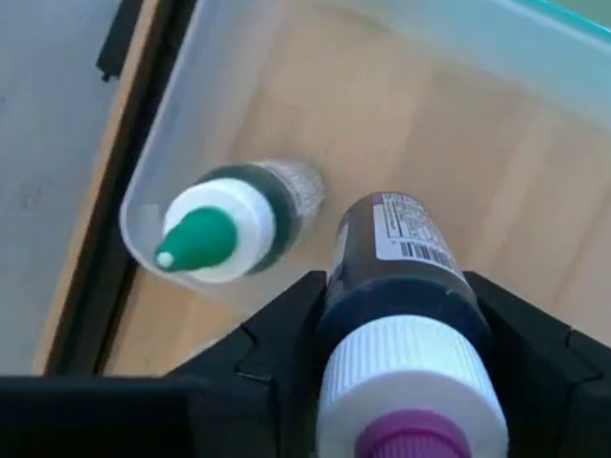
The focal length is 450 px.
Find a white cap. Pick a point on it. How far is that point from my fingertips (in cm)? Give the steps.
Where the fingertips would meet: pixel (388, 291), depth ≈ 11.0 cm
White cap: pixel (406, 365), depth ≈ 5.9 cm
Ahead = object depth - fingertip depth = 5.9 - 11.0 = -5.1 cm
Right of the fingertips ≈ -0.2 cm
Down from the fingertips ≈ 0.1 cm
Distance = √(ahead² + right² + down²) = √((-5.1)² + (-0.2)² + 0.1²) = 5.1 cm
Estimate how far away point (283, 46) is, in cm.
20.0
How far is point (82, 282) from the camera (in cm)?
21.0
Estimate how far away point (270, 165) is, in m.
0.16
